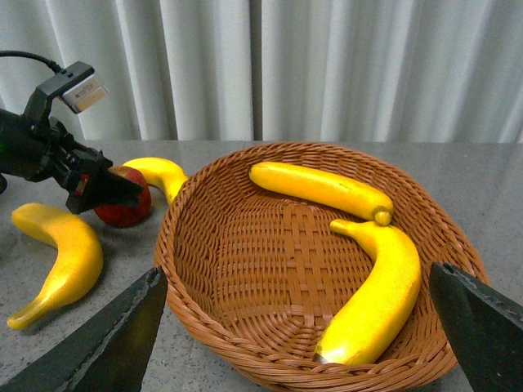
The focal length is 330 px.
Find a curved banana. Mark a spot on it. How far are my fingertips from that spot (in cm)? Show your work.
Where the fingertips would meet: at (287, 272), depth ≈ 10.0 cm
Curved banana: at (337, 191), depth ≈ 37.4 cm
Forward = object depth − fingertip depth = 37.4 − 10.0 = 27.4 cm
Right of the fingertips ≈ 7.8 cm
Down from the fingertips ≈ -3.2 cm
Total distance = √(forward² + right² + down²) = √(27.4² + 7.8² + (-3.2)²) = 28.7 cm
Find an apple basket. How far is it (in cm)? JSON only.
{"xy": [260, 273], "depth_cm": 30.7}
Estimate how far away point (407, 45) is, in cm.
55.3
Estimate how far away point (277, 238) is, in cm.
35.3
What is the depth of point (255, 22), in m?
0.553
